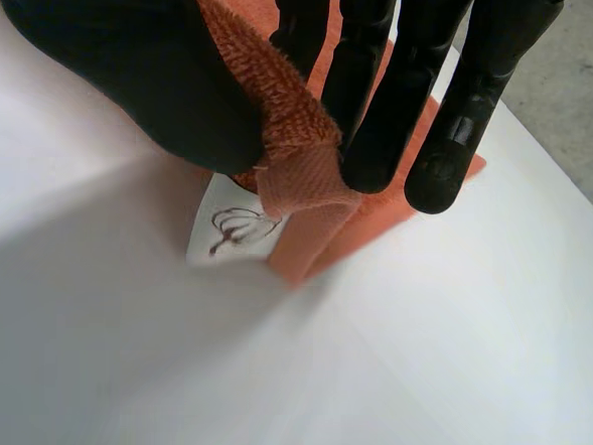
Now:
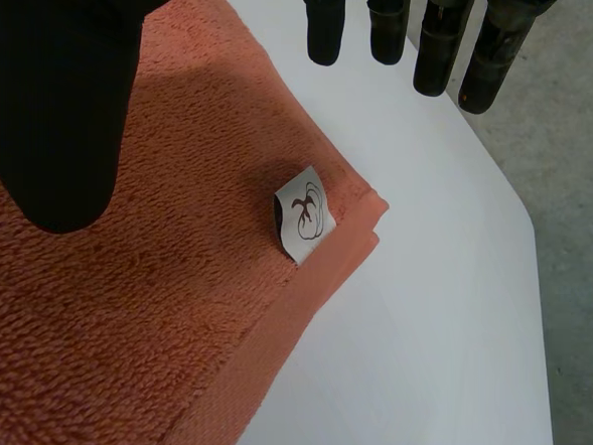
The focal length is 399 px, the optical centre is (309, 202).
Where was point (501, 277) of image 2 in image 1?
[587, 301]
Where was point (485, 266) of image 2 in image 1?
[568, 290]
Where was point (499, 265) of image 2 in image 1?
[584, 289]
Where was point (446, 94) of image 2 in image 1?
[515, 117]
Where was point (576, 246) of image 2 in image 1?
out of view
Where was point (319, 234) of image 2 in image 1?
moved
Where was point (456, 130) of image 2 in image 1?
[528, 153]
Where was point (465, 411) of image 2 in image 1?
[556, 433]
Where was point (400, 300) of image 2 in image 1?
[483, 324]
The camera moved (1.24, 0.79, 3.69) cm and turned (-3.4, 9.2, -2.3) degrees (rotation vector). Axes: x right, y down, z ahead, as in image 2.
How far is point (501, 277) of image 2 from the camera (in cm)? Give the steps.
In image 1: (587, 301)
Lens distortion: small
Without the rotation = (587, 301) rotated by (3.4, -9.2, 2.3) degrees = (495, 277)
Shift in x = 495 - 501 = -6 px, too small to triangulate
Depth ≈ 38.9 cm
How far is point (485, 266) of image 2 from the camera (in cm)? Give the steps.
In image 1: (568, 290)
Lens distortion: small
Without the rotation = (568, 290) rotated by (3.4, -9.2, 2.3) degrees = (480, 267)
Shift in x = 480 - 485 = -5 px, too small to triangulate
Depth ≈ 36.9 cm
